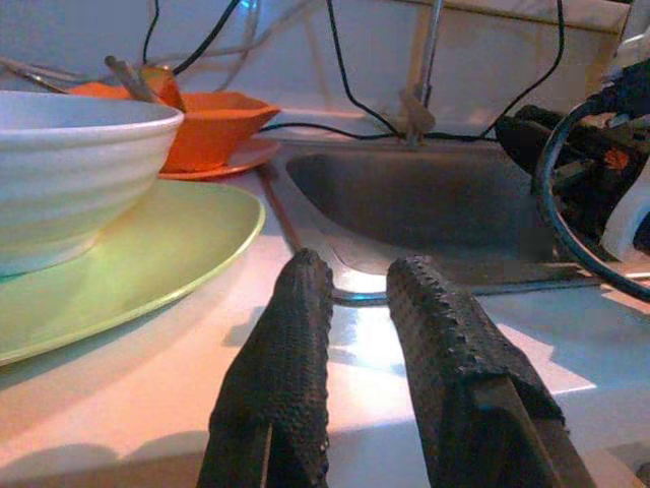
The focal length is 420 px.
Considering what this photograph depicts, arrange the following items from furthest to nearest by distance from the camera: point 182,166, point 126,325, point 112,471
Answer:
point 182,166, point 126,325, point 112,471

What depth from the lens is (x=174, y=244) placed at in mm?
208

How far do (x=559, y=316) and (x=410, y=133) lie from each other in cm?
45.2

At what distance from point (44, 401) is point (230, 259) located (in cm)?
8.1

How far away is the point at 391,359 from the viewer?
0.155 meters

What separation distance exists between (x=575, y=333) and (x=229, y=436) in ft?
0.583

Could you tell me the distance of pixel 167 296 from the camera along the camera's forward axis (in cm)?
14.2

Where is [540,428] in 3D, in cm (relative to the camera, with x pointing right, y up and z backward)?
(3.0, -2.6, -5.8)

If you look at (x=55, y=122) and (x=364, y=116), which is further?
(x=364, y=116)

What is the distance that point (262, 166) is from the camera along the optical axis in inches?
15.89

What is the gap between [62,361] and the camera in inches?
5.28

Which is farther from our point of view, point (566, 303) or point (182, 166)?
point (182, 166)

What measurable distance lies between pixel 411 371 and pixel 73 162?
0.409ft

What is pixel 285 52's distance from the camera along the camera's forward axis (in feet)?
1.826

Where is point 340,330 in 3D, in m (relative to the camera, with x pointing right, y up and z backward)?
(0.006, -0.034, -0.168)

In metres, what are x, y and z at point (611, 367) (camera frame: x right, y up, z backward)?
(0.116, -0.049, -0.166)

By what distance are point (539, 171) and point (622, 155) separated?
0.216 ft

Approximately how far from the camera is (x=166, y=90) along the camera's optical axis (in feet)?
0.852

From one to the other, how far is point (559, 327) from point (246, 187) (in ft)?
0.811

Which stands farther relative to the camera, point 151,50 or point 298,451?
point 151,50

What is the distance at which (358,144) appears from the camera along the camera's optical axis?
0.569m

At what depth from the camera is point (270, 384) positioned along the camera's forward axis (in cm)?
6.2

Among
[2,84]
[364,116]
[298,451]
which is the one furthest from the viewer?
[364,116]
